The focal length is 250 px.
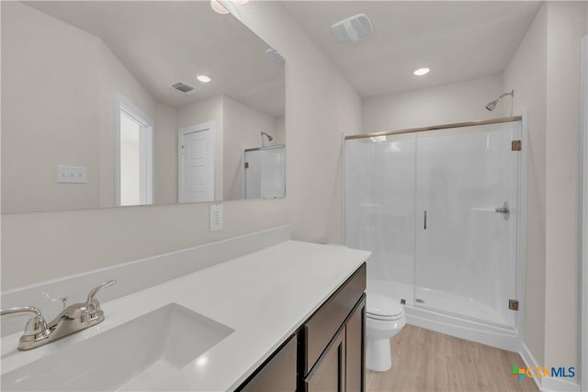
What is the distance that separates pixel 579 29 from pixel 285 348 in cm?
231

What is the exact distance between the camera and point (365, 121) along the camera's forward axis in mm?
3373

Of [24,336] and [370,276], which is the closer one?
[24,336]

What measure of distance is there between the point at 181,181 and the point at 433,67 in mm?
2669

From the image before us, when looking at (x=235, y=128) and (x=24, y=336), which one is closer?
(x=24, y=336)

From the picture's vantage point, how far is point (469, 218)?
225cm

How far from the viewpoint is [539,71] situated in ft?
5.32

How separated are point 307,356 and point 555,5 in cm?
237

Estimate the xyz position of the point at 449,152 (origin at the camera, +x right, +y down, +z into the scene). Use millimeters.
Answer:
(1448, -402, 2297)

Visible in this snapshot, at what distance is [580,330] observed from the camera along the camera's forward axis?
141 centimetres

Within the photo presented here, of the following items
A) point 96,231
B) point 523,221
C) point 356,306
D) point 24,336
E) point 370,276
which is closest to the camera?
point 24,336

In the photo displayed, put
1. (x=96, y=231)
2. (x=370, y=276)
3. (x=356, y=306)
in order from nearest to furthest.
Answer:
1. (x=96, y=231)
2. (x=356, y=306)
3. (x=370, y=276)

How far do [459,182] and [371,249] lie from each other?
1061 mm

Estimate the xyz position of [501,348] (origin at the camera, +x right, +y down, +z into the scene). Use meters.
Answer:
(1.60, 1.18, 1.91)

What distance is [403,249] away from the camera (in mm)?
2516

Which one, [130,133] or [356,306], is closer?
[130,133]

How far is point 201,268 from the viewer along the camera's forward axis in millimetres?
1039

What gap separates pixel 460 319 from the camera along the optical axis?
2082 millimetres

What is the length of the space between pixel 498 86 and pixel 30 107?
11.8ft

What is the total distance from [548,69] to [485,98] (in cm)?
134

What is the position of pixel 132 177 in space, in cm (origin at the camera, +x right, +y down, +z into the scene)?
(-55, -6, 84)

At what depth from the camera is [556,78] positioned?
1476 mm

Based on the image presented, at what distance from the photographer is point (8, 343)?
54 centimetres
